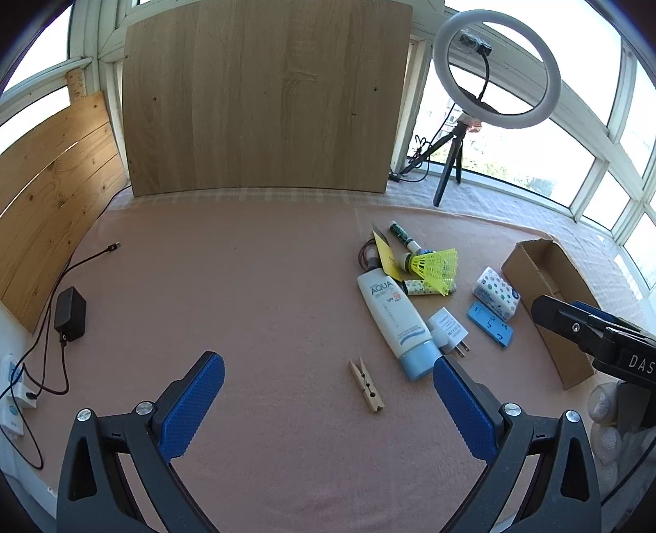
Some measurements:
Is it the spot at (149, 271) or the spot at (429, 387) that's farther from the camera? The spot at (149, 271)
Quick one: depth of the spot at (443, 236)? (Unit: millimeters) 415 millimetres
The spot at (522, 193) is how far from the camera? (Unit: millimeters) 634 millimetres
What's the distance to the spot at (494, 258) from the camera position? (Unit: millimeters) 398 millimetres
